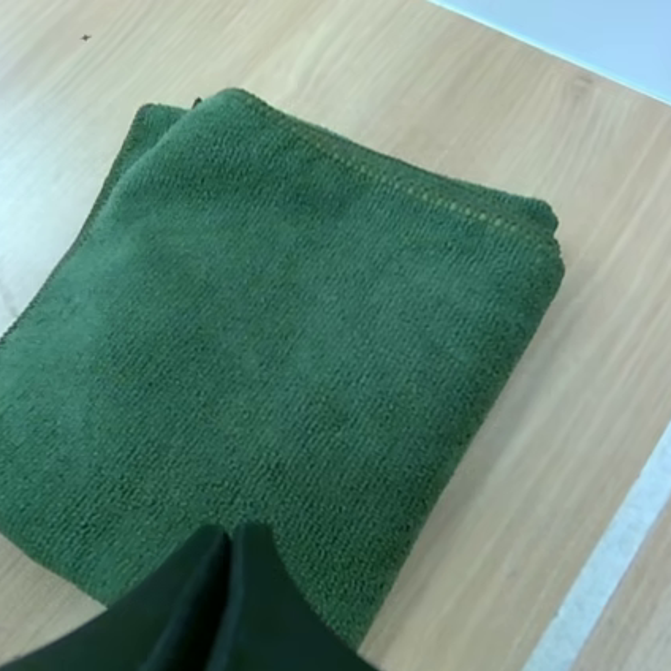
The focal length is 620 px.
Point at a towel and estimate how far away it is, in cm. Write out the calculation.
Location: (252, 334)
Edges: (89, 594), (344, 140)
Size in pixels = √((344 − 89)² + (594 − 140)²) = 521 px
True size ≈ 19.8 cm
Depth = focal length × true size ÷ size in pixels = 620 × 19.8 ÷ 521 = 23.6 cm
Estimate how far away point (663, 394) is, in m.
0.229
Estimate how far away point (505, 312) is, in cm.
21.4
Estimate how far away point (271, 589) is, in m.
0.088
